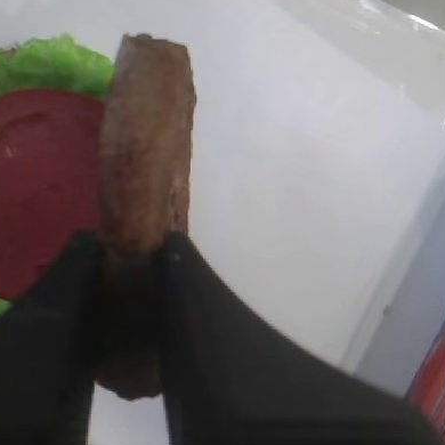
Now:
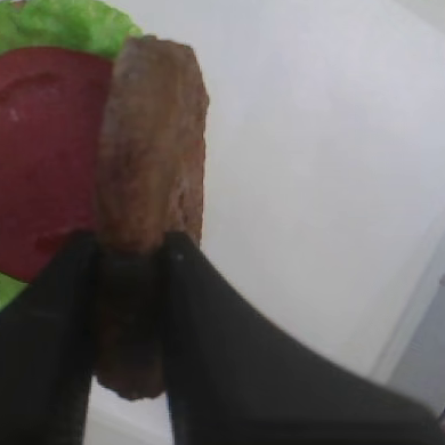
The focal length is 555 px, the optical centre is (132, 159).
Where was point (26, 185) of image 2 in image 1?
[23, 216]
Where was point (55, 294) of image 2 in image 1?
on the gripper
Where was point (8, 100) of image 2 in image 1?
[3, 139]
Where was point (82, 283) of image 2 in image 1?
on the gripper
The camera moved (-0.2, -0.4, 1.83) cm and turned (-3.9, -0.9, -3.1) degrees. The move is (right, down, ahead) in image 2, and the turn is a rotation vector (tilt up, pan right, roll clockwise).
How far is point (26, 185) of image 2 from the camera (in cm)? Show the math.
Match in image 1: (23, 216)
Lens distortion: small
With the camera's turn undone = (23, 216) rotated by (3.9, 0.9, 3.1) degrees = (31, 172)
Shift in y = 172 - 185 = -13 px
Pixels from centre = 172 - 159 = 13 px
Depth = (focal length * move down - pixels from centre * move ahead) / shift = (555 * (-0.4) - 13 * 1.83) / (-13) = (-222 - 23.79) / (-13) = -245.79 / (-13) = 18.9 cm
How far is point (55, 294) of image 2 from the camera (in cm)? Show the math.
Match in image 1: it moves with the camera, so can't triangulate
Depth ≈ 8.8 cm
